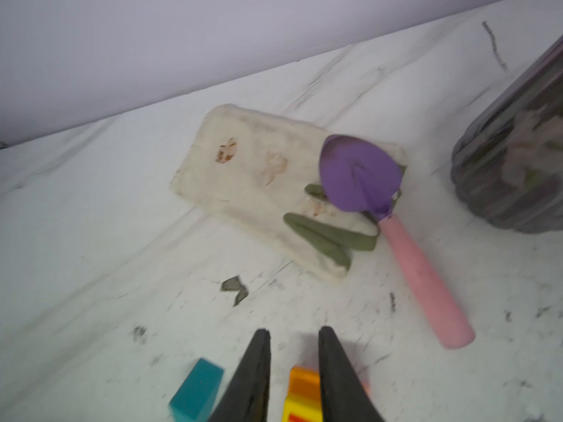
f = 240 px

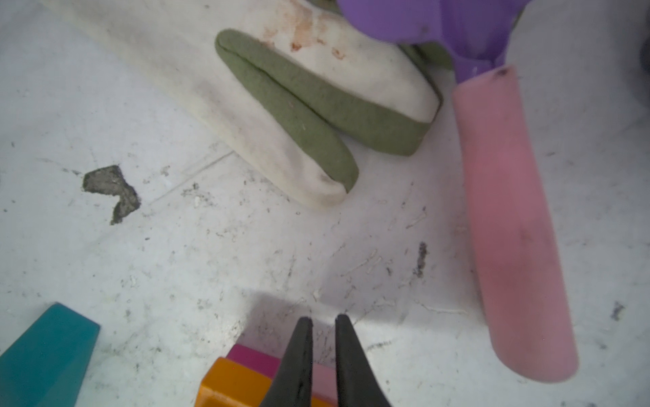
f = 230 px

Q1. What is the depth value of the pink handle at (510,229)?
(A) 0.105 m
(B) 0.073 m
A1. B

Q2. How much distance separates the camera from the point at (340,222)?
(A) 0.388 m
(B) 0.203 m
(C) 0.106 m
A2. C

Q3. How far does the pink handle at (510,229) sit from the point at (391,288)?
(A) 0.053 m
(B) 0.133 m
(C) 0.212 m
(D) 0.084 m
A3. A

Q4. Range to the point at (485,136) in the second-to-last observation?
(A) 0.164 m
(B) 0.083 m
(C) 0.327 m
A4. A

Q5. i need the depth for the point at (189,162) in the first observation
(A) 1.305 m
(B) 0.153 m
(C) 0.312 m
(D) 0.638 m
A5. C

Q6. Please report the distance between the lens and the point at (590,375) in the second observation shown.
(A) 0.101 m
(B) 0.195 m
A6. A

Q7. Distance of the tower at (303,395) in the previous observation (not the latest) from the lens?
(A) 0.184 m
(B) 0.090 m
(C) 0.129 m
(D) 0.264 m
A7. A

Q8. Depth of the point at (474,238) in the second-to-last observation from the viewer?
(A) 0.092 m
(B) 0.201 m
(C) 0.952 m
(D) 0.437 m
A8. B

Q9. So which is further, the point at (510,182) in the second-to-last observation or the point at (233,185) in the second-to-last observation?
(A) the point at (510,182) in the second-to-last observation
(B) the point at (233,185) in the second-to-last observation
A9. B

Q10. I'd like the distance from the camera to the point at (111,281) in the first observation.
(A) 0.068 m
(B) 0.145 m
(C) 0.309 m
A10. C

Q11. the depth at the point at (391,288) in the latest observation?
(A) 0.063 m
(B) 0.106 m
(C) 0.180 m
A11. B

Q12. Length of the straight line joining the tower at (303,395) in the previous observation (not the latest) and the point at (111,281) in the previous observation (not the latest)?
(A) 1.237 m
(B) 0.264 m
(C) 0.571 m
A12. B

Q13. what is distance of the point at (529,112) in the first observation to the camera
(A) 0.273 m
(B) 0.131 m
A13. B

